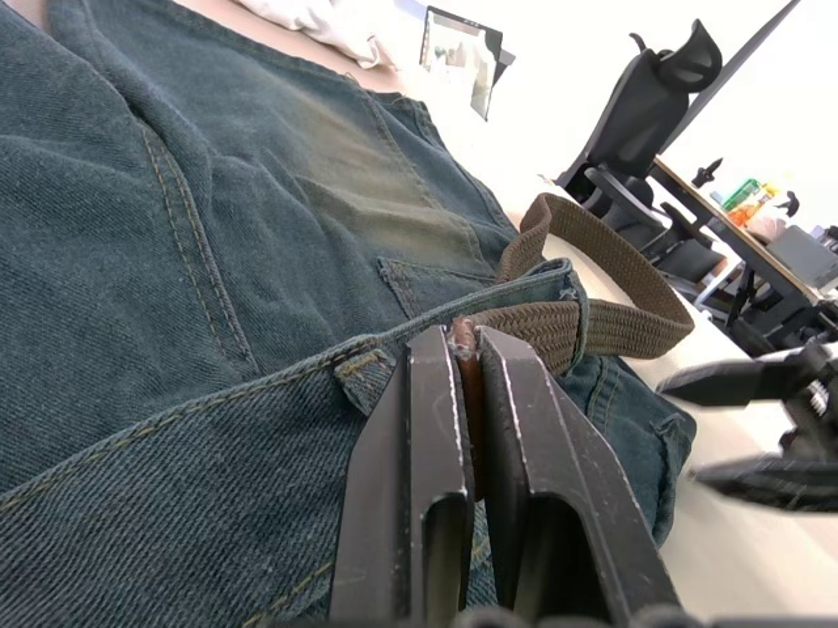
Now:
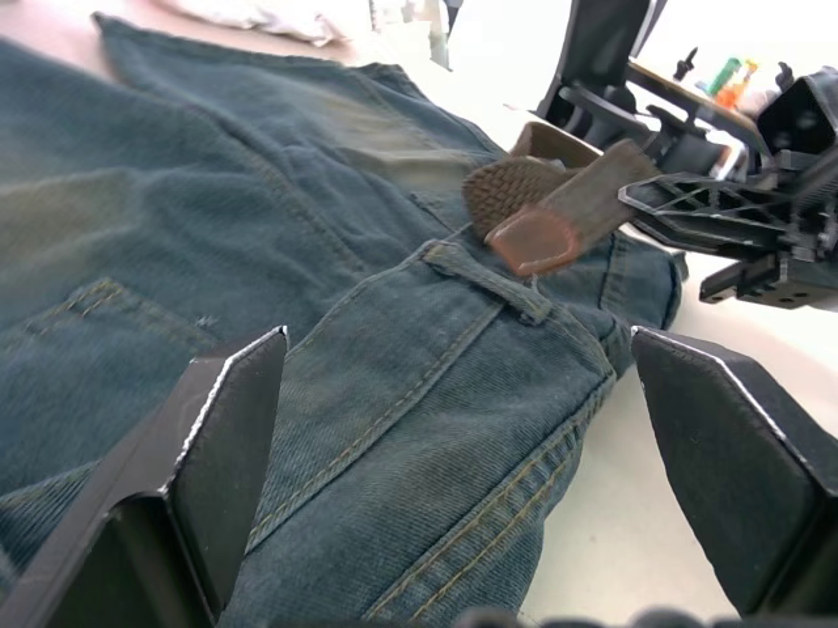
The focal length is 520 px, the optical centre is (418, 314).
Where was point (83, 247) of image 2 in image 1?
out of view
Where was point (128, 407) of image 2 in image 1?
out of view
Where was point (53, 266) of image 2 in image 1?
out of view
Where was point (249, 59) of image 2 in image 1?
[245, 47]
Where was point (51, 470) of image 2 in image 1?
out of view
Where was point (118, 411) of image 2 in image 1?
out of view
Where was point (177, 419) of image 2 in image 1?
on the gripper
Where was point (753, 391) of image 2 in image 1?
on the gripper
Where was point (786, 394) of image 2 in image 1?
on the gripper
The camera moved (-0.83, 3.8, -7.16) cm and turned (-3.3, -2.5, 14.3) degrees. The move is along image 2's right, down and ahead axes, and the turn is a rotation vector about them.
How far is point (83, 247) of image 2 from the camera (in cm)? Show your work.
In image 1: out of view, so can't triangulate
Depth ~ 18.9 cm
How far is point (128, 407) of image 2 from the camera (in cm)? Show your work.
In image 1: out of view, so can't triangulate
Depth ~ 14.4 cm
